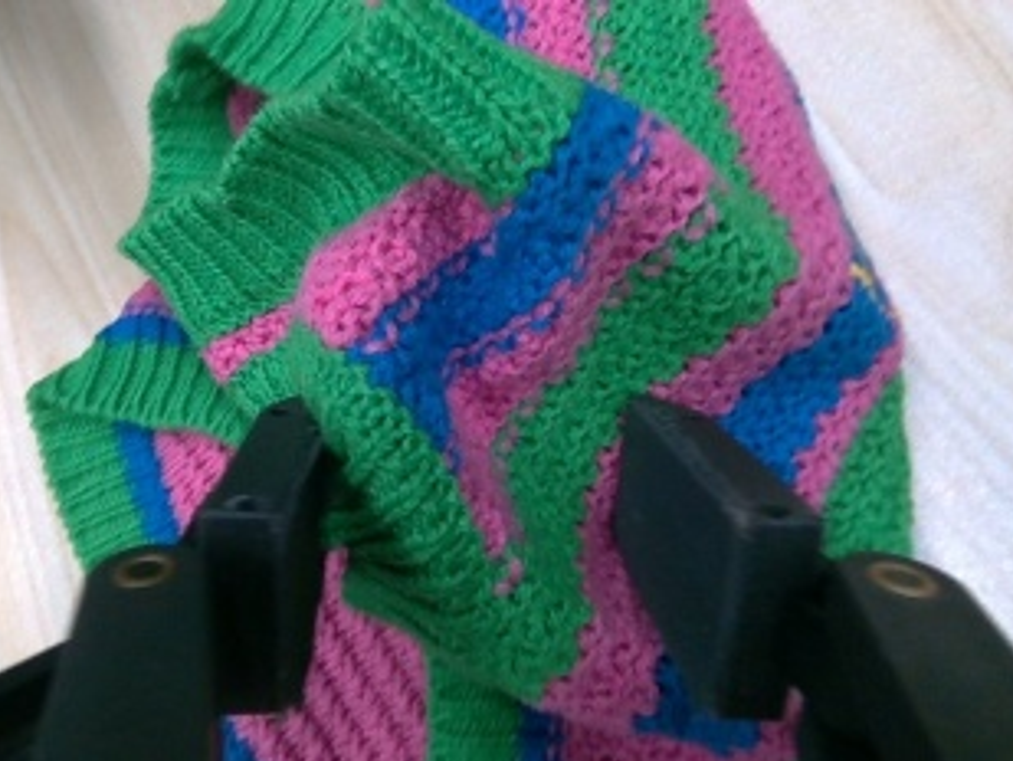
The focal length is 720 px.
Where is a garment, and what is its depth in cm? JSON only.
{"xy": [490, 227], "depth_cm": 8.5}
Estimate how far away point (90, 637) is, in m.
0.06
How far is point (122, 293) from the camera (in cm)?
16.1
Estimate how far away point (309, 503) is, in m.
0.08
